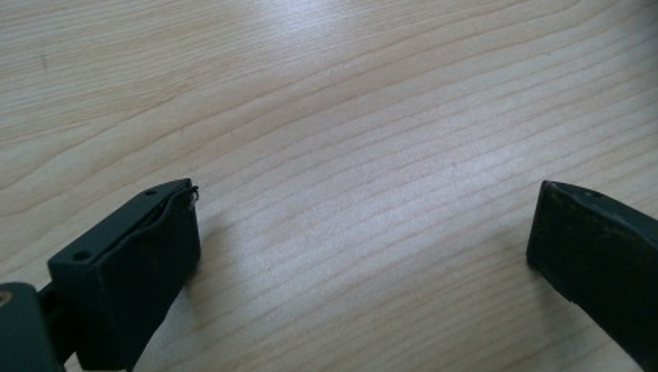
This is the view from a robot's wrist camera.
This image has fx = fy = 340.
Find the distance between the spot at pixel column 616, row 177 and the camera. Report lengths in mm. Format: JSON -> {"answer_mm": 105}
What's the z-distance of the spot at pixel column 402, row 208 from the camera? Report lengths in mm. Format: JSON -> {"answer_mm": 102}
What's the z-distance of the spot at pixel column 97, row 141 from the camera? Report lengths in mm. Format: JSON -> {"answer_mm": 112}
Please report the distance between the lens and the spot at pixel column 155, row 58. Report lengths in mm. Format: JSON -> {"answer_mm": 126}
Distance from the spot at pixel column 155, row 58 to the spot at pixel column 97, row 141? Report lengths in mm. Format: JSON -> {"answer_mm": 38}
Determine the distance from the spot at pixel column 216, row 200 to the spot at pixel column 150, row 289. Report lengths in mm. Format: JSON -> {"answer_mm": 40}
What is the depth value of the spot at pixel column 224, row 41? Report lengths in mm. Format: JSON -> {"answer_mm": 129}
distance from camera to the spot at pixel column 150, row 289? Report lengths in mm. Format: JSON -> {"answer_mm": 67}
